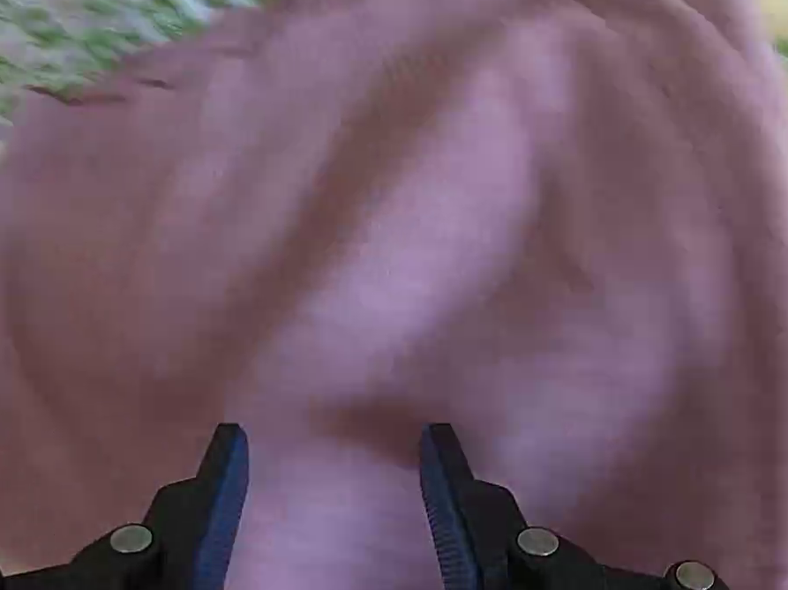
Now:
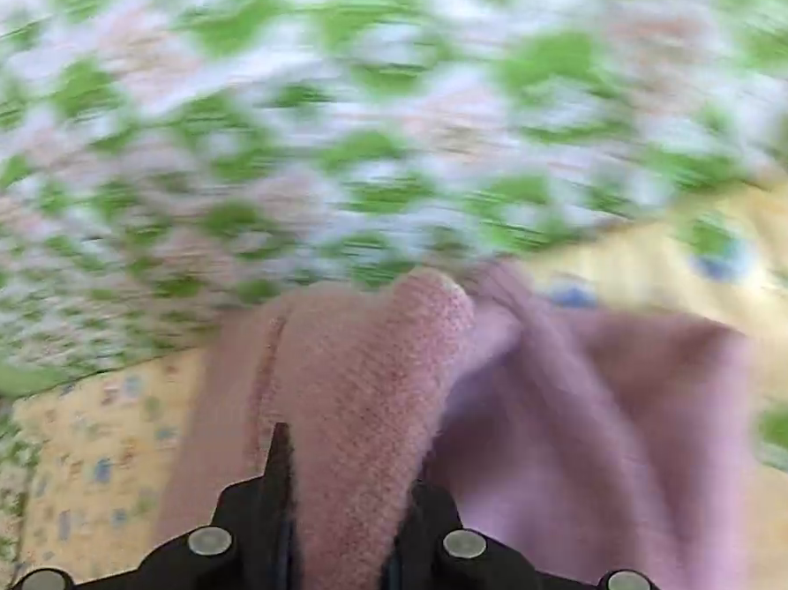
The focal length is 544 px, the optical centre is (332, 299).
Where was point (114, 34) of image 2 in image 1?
out of view
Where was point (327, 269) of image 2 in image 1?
out of view
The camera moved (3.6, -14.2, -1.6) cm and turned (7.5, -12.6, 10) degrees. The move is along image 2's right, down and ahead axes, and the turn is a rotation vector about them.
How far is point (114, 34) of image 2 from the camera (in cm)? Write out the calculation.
Match in image 1: out of view, so can't triangulate
Depth ≈ 17.3 cm
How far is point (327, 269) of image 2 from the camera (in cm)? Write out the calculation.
Match in image 1: out of view, so can't triangulate
Depth ≈ 27.4 cm
